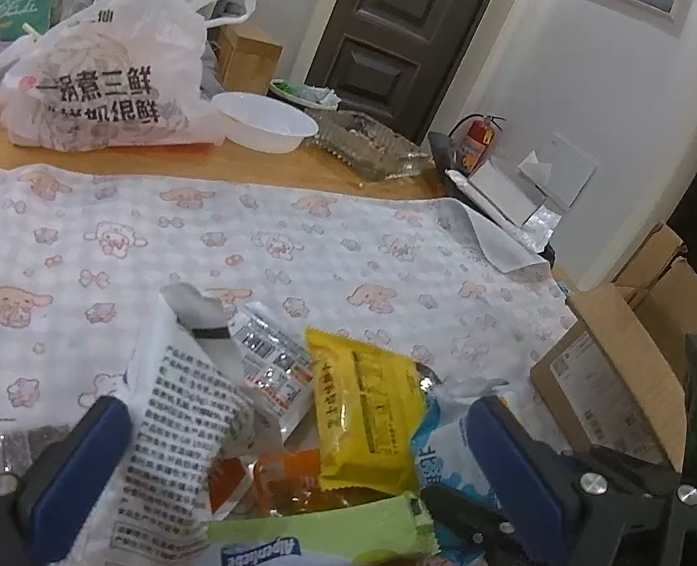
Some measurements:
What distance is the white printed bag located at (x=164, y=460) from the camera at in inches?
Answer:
4.1 inches.
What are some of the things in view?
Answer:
Snack packets, plastic bag, bowl, cardboard box, patterned cloth, door
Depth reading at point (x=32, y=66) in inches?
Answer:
8.9 inches.
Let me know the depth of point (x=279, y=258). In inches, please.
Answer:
12.4 inches.
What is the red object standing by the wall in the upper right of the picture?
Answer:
It is a fire extinguisher.
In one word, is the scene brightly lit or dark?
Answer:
Bright
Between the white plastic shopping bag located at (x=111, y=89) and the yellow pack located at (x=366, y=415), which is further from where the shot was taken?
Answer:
The white plastic shopping bag.
